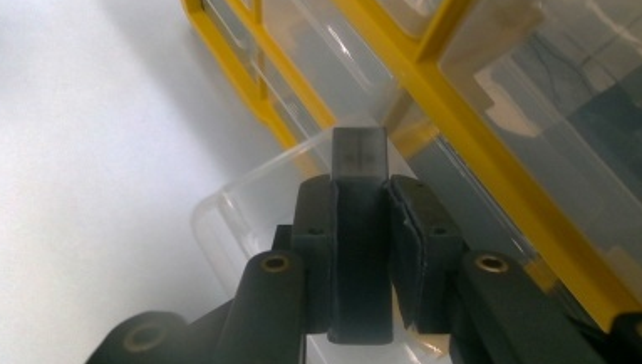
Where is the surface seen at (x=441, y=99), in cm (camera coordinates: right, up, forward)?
(4.3, 2.9, 12.9)

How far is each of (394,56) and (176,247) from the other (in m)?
0.250

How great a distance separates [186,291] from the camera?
0.980ft

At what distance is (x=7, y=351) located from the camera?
273 millimetres

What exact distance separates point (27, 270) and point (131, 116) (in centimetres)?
15.3

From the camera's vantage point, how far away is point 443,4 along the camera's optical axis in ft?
0.357

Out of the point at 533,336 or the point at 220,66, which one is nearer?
the point at 533,336

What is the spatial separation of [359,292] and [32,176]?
34.6cm

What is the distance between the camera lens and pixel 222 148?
34.4 centimetres

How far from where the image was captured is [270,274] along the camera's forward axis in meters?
0.066

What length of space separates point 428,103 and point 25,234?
335mm

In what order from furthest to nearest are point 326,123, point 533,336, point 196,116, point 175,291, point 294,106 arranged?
point 196,116 → point 175,291 → point 294,106 → point 326,123 → point 533,336

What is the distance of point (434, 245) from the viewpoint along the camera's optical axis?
0.070 m

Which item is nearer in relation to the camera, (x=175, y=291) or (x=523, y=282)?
(x=523, y=282)

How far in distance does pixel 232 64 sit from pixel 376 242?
30.3 centimetres

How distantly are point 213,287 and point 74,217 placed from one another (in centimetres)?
13.3

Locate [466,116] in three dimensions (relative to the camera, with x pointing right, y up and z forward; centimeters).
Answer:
(5.2, 2.3, 12.8)

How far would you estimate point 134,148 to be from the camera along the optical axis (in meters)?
0.336

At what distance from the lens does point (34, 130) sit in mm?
332

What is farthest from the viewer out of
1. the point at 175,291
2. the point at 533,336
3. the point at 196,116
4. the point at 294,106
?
the point at 196,116

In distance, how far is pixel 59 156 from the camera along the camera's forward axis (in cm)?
32.6

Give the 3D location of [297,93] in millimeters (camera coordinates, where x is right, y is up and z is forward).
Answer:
(-16, 59, 243)

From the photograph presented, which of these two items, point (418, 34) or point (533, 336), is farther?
point (418, 34)
